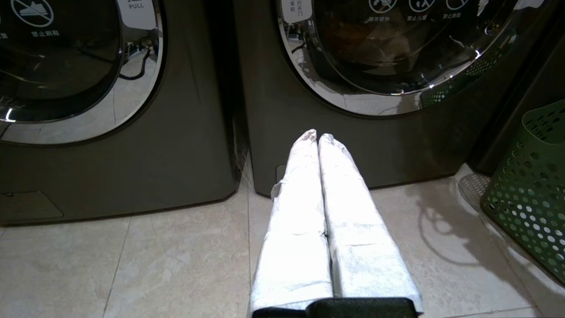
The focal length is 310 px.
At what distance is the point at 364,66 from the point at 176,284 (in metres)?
0.678

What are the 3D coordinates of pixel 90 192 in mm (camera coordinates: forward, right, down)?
(805, -493, 87)

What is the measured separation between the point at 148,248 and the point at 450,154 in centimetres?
89.7

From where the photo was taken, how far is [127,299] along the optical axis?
747 mm

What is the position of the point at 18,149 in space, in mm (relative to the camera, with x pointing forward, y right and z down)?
(689, -576, -19)

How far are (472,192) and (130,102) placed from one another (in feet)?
3.201

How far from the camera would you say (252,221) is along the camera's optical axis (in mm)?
895

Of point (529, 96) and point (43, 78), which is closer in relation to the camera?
point (43, 78)

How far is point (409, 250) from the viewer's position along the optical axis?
82.1cm

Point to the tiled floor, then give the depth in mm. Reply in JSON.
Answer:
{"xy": [128, 265], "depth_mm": 805}

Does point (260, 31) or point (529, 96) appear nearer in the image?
point (260, 31)

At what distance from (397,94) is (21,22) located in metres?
0.722

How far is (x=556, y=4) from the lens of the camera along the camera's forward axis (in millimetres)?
650

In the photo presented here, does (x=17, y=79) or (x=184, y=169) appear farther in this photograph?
(x=184, y=169)

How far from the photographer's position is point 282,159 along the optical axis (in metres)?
0.828

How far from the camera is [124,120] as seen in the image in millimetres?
673

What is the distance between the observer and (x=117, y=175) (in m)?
0.781

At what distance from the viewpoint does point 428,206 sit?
36.25 inches
